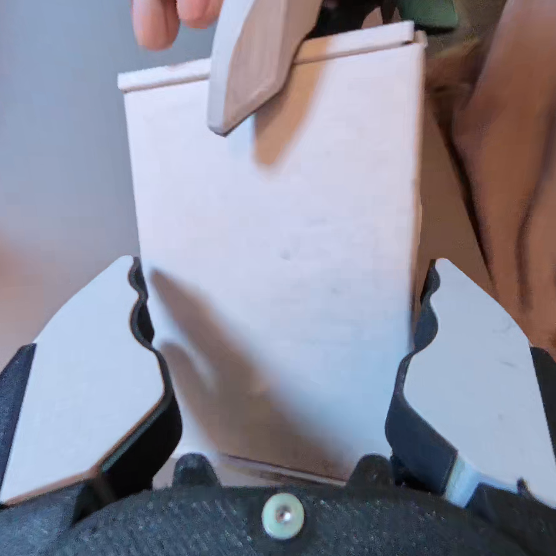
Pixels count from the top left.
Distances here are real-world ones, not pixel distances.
As the crow flies, pixel (x=441, y=140) to pixel (x=331, y=72) is 8.5 inches.
The distance between the lens and pixel (x=331, y=72) is 4.2 inches.
In this photo, of pixel (x=91, y=342) and pixel (x=345, y=211), the more distant one is pixel (x=345, y=211).
The real-world distance between pixel (x=247, y=19) and pixel (x=91, y=342) is approximately 3.6 inches.
As the crow flies, pixel (x=45, y=208) to pixel (x=168, y=330) is 4.5 inches.
Of pixel (x=441, y=140) and pixel (x=247, y=19), the one farther from the camera is pixel (x=441, y=140).
Along the camera's viewing axis, pixel (x=168, y=330) is 5.6 inches out.
The depth of pixel (x=45, y=208) is 7.6 inches.
